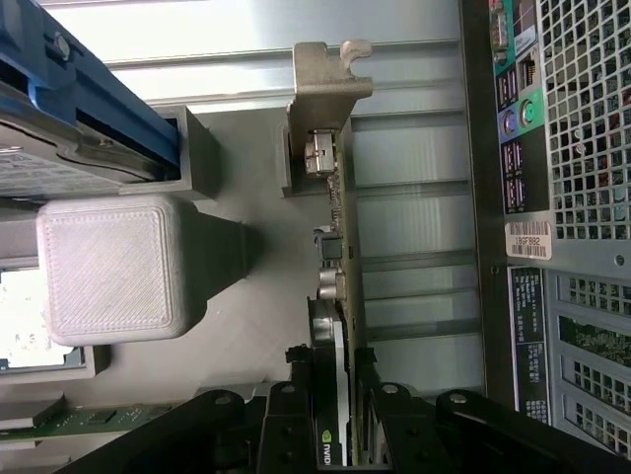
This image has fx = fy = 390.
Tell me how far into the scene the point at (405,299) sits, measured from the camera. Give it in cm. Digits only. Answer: 22.0
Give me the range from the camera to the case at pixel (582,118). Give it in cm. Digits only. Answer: 14.3
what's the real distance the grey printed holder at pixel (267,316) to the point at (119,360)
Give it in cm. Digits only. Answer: 8.4
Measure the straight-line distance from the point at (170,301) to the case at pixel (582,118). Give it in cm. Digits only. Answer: 15.6
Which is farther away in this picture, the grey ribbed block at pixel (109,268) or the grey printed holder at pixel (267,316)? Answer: grey printed holder
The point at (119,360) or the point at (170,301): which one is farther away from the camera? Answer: point at (119,360)
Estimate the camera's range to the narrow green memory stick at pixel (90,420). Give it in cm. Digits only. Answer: 19.7
